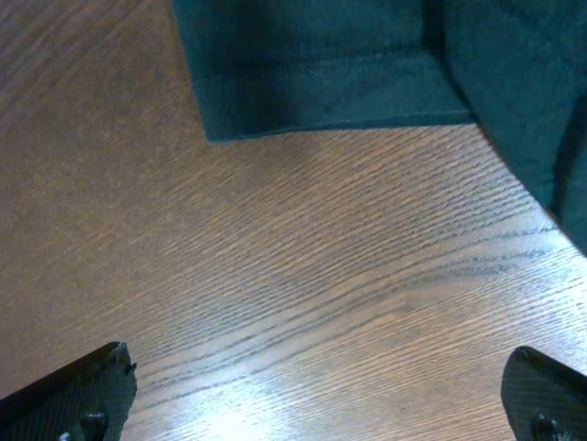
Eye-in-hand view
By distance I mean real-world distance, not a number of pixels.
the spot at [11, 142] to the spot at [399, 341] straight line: 21.0 centimetres
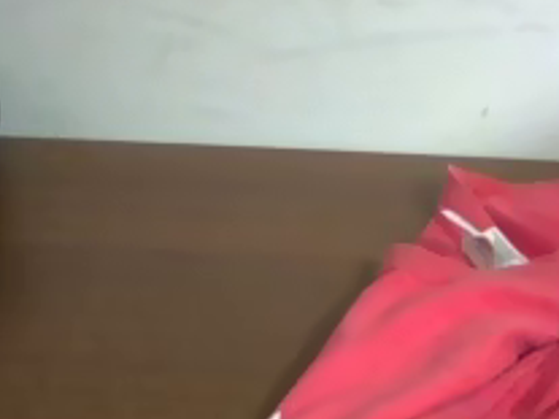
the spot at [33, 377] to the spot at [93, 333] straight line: 4.1 centimetres
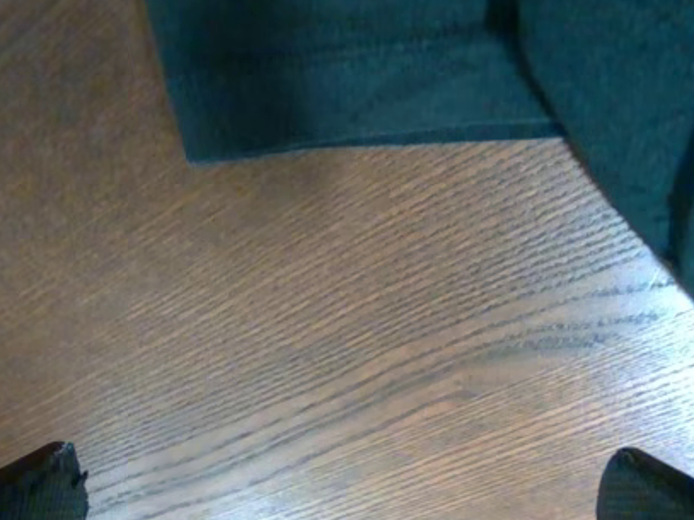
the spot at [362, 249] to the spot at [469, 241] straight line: 3.3 centimetres
